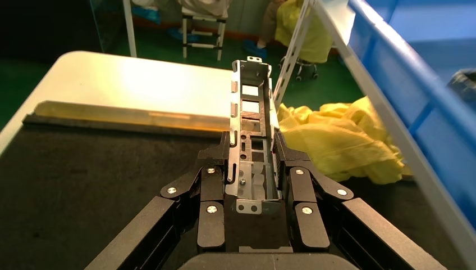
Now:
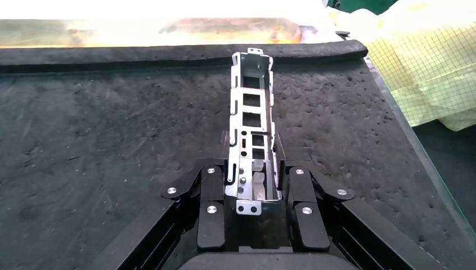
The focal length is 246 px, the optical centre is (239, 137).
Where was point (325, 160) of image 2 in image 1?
hidden
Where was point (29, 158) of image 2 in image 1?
[136, 173]
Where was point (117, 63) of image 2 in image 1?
[169, 136]
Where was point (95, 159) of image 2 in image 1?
[160, 176]
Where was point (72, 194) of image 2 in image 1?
[153, 188]
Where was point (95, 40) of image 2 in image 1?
[159, 123]
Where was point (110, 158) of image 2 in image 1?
[166, 176]
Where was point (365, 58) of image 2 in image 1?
hidden
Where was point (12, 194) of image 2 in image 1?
[132, 185]
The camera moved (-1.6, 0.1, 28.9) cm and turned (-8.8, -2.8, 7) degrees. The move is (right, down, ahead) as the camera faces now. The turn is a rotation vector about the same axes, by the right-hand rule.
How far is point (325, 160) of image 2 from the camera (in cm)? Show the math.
In image 1: hidden, so can't triangulate
Depth by eye ≈ 18.4 cm
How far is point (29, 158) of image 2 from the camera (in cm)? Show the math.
In image 1: (136, 173)
Lens distortion: small
Without the rotation = (136, 173) rotated by (8.8, 2.8, -7) degrees = (154, 146)
Shift in x = 154 − 29 = 125 px
Pixels from centre = 154 − 239 = -85 px
Depth = (focal length × move right − pixels from centre × move ahead) ÷ shift = (246 × (-1.6) − (-85) × 28.9) ÷ 125 = (-393.6 − (-2456.5)) ÷ 125 = 2062.9 ÷ 125 = 16.5 cm
